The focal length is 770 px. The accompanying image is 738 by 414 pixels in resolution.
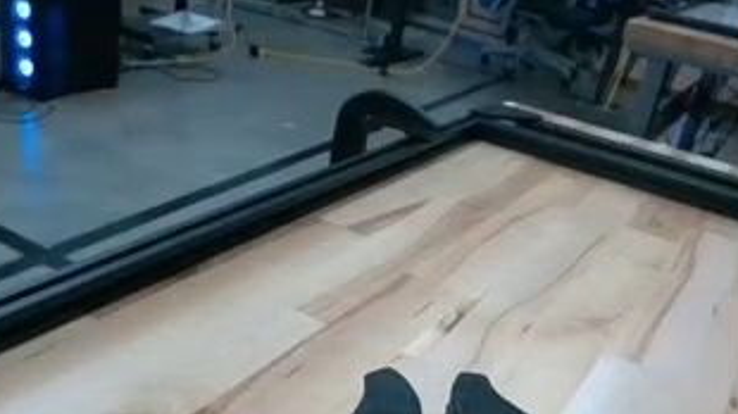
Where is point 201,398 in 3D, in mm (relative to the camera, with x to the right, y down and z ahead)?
(-69, 79, 310)

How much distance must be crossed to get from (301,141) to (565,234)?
2.345 meters

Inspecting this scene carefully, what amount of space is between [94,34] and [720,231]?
9.612 feet

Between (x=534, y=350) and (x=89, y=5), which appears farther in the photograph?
(x=89, y=5)

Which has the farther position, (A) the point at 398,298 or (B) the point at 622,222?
(B) the point at 622,222

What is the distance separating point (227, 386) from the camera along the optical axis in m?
0.321

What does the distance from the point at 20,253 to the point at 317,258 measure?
1665 millimetres

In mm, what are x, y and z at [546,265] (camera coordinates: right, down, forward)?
(105, 35, 460)

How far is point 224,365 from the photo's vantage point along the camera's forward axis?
0.333 m

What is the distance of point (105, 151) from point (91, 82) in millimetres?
718

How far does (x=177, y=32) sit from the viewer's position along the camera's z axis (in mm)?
3636

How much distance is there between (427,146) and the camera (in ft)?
1.995

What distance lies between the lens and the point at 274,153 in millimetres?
2683

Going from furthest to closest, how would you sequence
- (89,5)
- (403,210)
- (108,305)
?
(89,5) → (403,210) → (108,305)

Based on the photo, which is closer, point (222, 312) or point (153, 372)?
point (153, 372)

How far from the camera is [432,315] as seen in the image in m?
0.392

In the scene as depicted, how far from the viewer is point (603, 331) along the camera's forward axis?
1.312ft

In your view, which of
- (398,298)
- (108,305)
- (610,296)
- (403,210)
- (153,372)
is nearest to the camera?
(153,372)

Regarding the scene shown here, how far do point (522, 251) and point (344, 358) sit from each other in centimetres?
16.6

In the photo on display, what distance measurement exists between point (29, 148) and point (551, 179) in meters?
2.243

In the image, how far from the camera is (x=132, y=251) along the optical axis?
40.1 cm

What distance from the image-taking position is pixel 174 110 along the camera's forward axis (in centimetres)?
293.1

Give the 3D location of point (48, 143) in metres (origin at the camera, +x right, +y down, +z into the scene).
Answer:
(-1.038, -0.201, 2.501)
